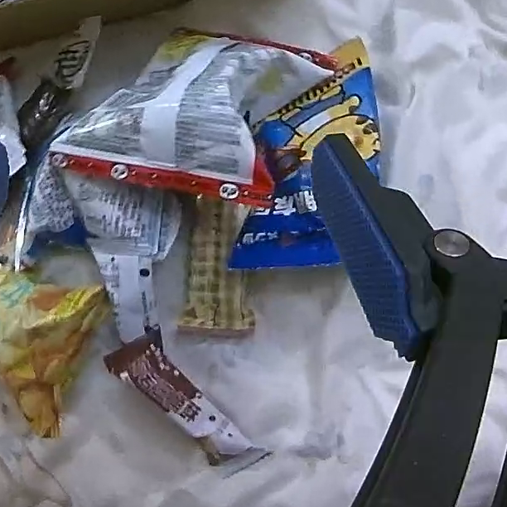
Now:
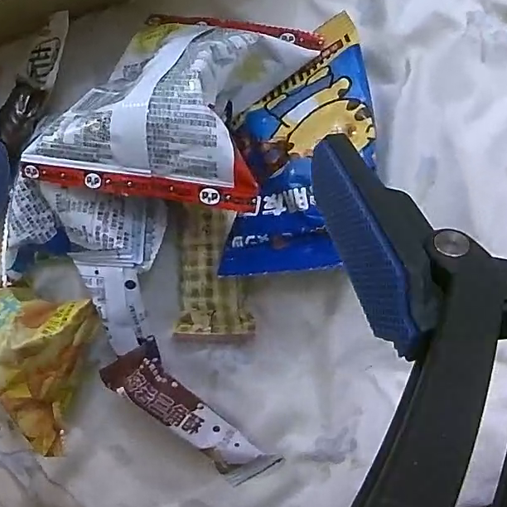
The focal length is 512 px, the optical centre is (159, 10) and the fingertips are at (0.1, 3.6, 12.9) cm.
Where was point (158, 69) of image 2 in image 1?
[189, 73]
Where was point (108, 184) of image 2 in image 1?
[134, 175]
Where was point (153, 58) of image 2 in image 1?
[182, 64]
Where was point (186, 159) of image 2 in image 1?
[210, 155]
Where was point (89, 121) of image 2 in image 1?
[120, 116]
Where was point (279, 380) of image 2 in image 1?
[274, 375]
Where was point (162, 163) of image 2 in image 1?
[187, 158]
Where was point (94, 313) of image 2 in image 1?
[106, 299]
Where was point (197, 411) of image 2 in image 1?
[195, 400]
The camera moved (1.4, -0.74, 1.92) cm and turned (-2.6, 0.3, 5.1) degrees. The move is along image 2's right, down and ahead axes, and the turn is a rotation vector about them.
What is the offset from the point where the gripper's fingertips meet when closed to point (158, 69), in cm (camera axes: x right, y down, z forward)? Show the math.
Match in image 1: (189, 73)
Lens distortion: small
Corrected for the turn = (189, 73) rotated by (2.6, -0.3, -5.1) degrees = (191, 47)
Parallax in x = 191 - 158 = 33 px
Pixels from centre = 191 - 159 = 32 px
Depth = (focal length · move right - pixels from centre · move ahead) / parallax = (512 · 1.4 - 32 · 1.92) / 33 = (716.8 - 61.44) / 33 = 655.36 / 33 = 19.9 cm
Right of the camera = (x - centre x) · depth / focal length = (158 - 159) · 19.9 / 512 = 0.0 cm
Down from the camera = (y - centre y) · depth / focal length = (69 - 10) · 19.9 / 512 = 2.3 cm
Offset = (right, down, depth) - fingertips = (0.0, 2.3, 19.9) - (0.1, 3.6, 12.9) = (-0.1, -1.3, 7.0) cm
Is that point where the fingertips would close? no
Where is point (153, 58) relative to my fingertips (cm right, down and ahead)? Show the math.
Match in image 1: (182, 64)
Lens distortion: small
Corrected for the turn = (182, 64) rotated by (2.6, -0.3, -5.1) degrees = (183, 38)
Parallax in x = 183 - 153 = 30 px
Pixels from centre = 183 - 159 = 24 px
Depth = (focal length · move right - pixels from centre · move ahead) / parallax = (512 · 1.4 - 24 · 1.92) / 30 = (716.8 - 46.08) / 30 = 670.72 / 30 = 22.4 cm
Right of the camera = (x - centre x) · depth / focal length = (153 - 159) · 22.4 / 512 = -0.3 cm
Down from the camera = (y - centre y) · depth / focal length = (58 - 10) · 22.4 / 512 = 2.1 cm
Offset = (right, down, depth) - fingertips = (-0.3, 2.1, 22.4) - (0.1, 3.6, 12.9) = (-0.4, -1.5, 9.5) cm
Is that point where the fingertips would close? no
